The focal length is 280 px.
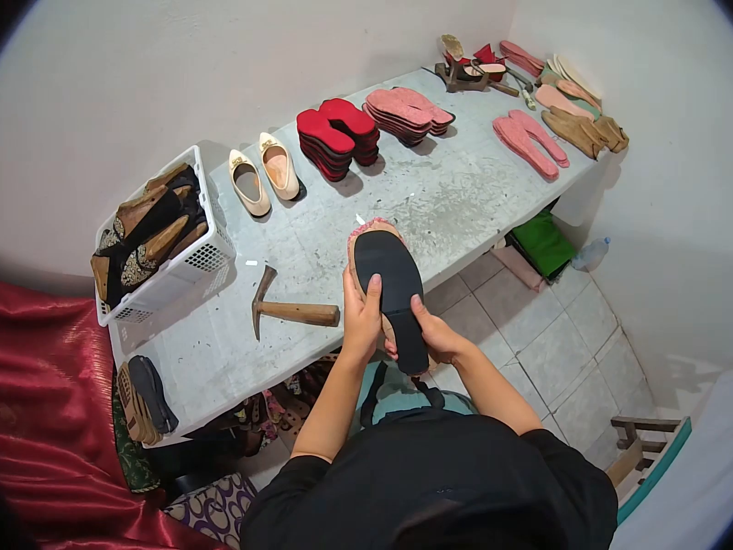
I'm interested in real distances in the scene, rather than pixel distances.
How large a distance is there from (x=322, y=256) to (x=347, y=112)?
372 millimetres

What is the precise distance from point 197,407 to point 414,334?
1.860ft

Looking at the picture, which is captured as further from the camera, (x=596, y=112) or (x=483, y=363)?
(x=596, y=112)

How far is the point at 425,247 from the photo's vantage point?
63.1cm

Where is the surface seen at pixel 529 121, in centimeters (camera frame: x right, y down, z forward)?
(53.7, -51.0, 72.0)

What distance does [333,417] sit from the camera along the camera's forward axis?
349 millimetres

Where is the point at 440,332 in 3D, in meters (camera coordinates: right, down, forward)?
(0.099, 0.077, 0.365)

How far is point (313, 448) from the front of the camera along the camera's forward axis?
343mm

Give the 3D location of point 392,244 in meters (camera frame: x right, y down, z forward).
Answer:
(0.035, -0.040, 0.376)

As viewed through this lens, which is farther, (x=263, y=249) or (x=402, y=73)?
(x=402, y=73)

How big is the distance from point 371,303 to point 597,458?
1726 mm

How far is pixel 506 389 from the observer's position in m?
0.357

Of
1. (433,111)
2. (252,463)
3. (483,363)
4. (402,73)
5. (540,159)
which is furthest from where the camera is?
(252,463)

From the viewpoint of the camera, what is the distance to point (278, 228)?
0.691m

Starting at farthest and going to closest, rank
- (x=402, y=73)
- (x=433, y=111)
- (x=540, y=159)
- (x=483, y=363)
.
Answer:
(x=402, y=73)
(x=433, y=111)
(x=540, y=159)
(x=483, y=363)

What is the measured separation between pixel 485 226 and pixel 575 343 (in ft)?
3.540

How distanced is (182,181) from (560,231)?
5.435 feet

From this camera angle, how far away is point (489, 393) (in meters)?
0.353

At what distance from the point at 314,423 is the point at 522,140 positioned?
0.866 metres

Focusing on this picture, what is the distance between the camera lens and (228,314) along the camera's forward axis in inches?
24.76

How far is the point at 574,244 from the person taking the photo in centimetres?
125.4

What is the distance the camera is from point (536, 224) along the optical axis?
1.253 meters

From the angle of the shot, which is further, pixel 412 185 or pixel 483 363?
pixel 412 185
